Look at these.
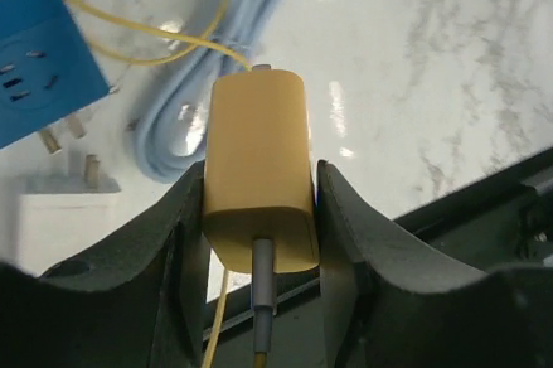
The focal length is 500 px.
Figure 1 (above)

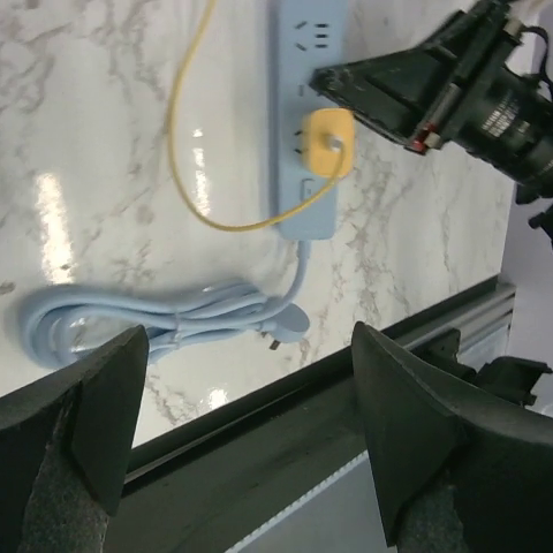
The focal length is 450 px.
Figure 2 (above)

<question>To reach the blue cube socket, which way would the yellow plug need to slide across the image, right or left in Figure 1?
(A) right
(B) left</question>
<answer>B</answer>
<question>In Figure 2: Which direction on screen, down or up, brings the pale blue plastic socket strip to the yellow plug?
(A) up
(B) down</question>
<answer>B</answer>
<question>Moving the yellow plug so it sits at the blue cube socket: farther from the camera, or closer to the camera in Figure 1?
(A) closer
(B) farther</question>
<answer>B</answer>
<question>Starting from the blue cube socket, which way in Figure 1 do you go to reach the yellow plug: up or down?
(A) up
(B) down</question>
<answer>B</answer>
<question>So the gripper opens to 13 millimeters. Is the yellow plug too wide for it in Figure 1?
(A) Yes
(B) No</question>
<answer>A</answer>
